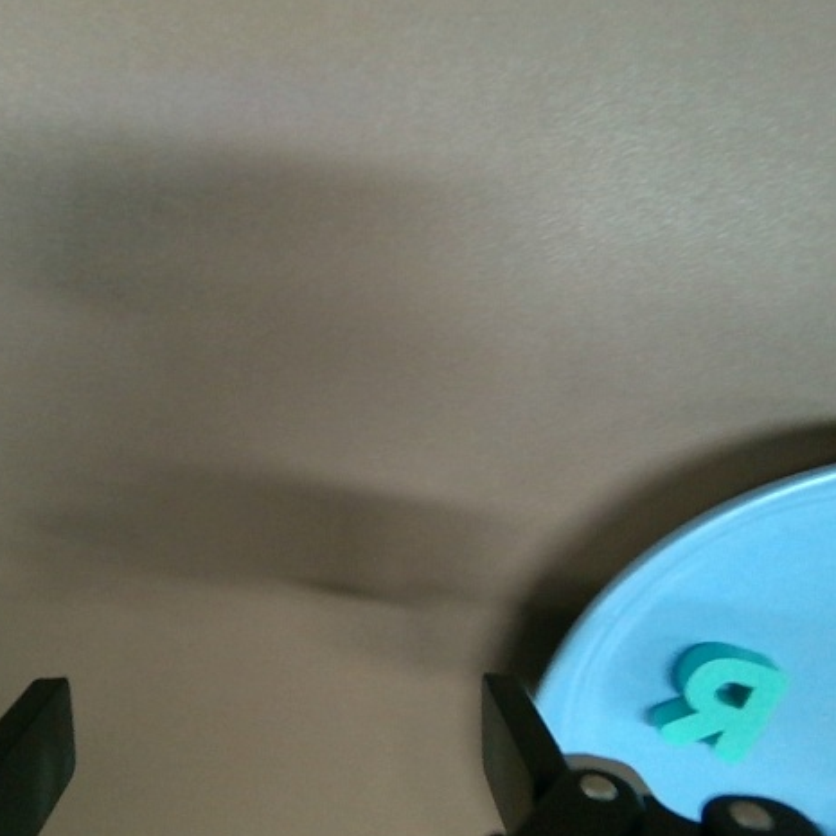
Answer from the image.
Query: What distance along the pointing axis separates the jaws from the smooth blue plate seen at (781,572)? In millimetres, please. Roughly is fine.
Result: 29 millimetres
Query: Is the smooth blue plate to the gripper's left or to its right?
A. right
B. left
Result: A
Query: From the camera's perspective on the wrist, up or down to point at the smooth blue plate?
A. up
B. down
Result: A
